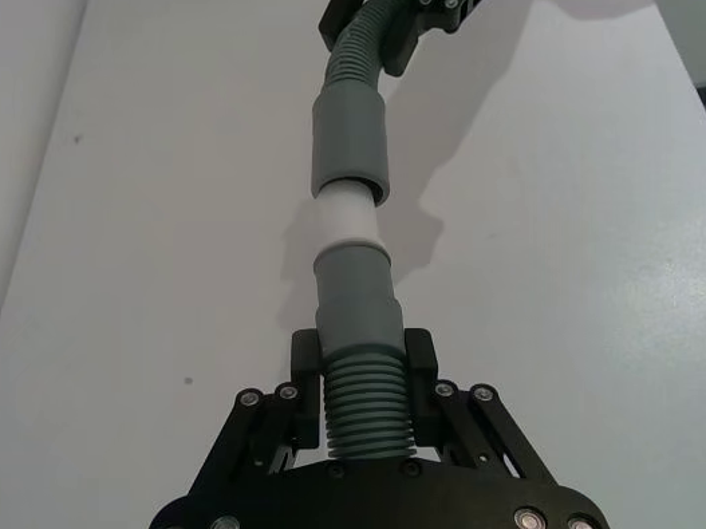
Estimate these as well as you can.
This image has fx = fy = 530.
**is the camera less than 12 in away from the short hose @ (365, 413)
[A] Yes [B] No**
[A] Yes

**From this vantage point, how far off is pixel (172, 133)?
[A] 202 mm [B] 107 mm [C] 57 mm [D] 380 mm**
[D] 380 mm

